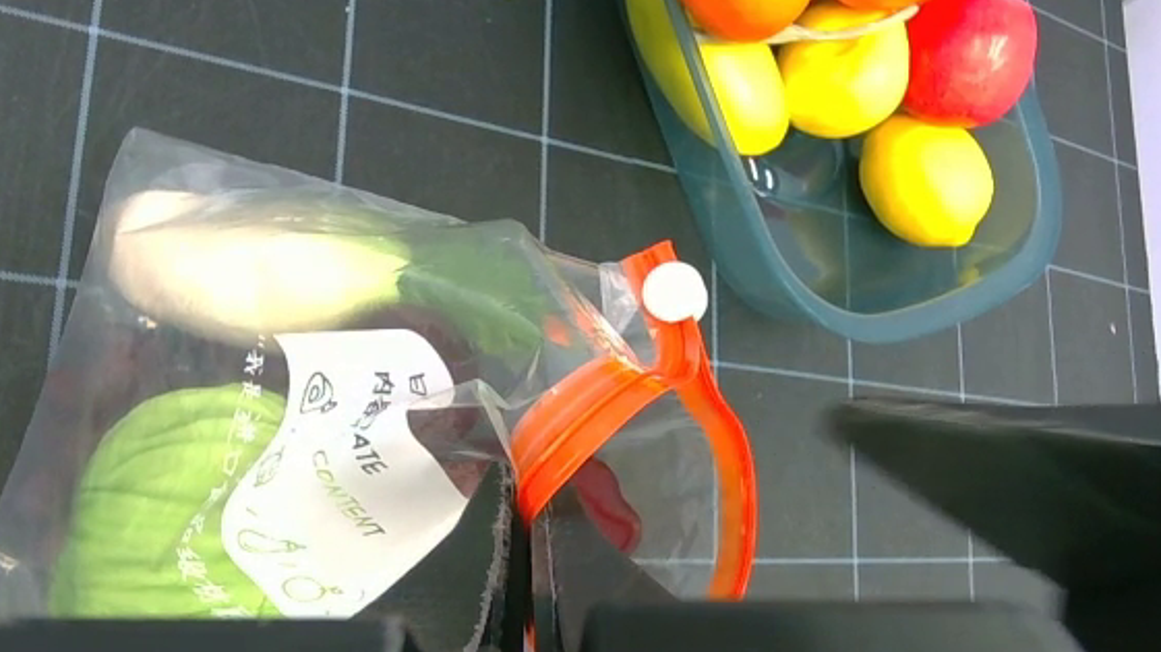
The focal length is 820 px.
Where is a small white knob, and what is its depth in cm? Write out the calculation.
Position in the image: (675, 294)
Opposite edges: (642, 291), (706, 291)
Span in the image = 706 - 642 = 64 px
Physical span ~ 1.6 cm
Distance = focal length * physical span / span in the image = 820 * 1.6 / 64 = 20.5 cm
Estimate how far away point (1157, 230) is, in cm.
68.2
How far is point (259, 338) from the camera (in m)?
0.264
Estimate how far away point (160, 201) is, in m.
0.321
